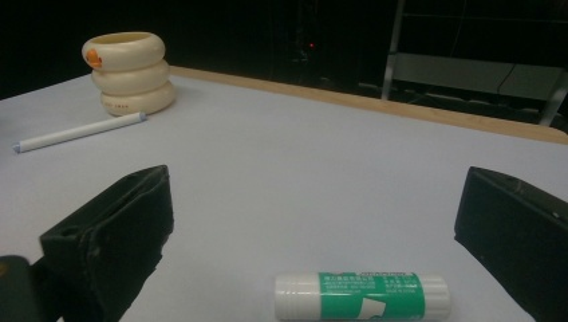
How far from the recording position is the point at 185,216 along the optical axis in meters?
0.25

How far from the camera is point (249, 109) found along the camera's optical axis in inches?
16.75

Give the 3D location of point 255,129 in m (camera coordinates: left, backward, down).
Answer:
(0.036, -0.372, -0.040)

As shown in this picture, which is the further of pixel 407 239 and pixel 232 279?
pixel 407 239

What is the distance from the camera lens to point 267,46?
5.256 feet

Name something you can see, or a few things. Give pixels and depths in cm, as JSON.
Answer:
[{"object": "glue stick", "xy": [362, 297], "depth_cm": 15.9}, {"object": "holder", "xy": [129, 74], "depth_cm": 37.8}]

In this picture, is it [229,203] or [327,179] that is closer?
[229,203]

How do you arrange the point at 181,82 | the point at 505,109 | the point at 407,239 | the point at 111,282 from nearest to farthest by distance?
1. the point at 111,282
2. the point at 407,239
3. the point at 181,82
4. the point at 505,109

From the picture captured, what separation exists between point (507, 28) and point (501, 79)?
0.769ft

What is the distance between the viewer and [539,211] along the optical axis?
2.58 inches

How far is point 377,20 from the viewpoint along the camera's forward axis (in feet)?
5.20

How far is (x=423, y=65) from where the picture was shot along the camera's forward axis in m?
1.57

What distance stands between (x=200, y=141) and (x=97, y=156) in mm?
115

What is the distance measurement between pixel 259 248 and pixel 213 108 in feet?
0.89

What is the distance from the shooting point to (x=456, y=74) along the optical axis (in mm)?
1520

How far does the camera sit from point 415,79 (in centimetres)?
163.4

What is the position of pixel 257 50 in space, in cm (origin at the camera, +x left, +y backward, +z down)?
(14.3, -162.0, -61.5)

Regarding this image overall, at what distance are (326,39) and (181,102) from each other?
159.1 cm
